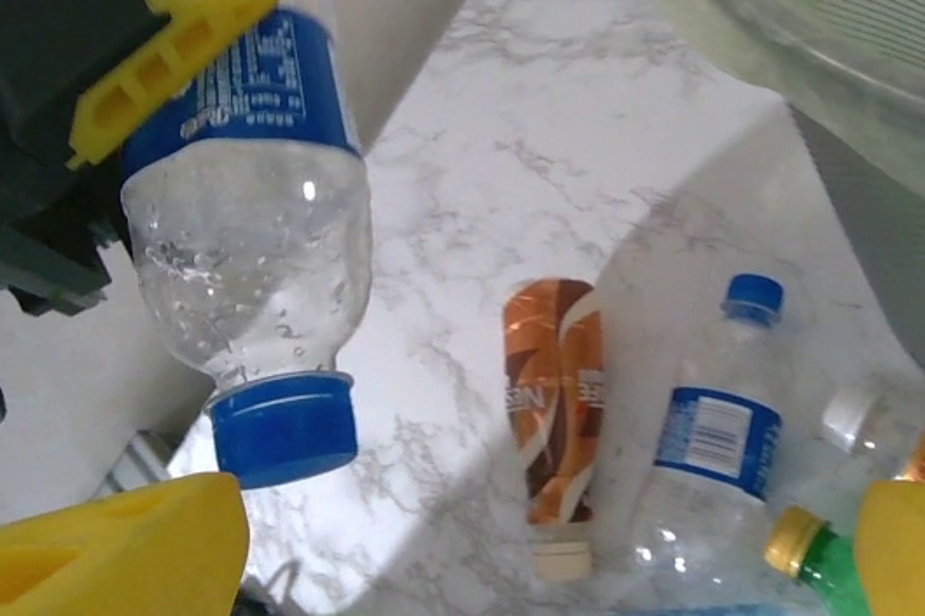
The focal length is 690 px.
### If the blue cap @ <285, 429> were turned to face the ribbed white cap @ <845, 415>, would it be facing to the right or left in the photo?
Right

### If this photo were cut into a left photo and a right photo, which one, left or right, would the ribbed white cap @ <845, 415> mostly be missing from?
Left

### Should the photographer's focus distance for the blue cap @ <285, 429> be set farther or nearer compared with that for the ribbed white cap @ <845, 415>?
Nearer

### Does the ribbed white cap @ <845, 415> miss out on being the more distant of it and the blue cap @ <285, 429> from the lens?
No

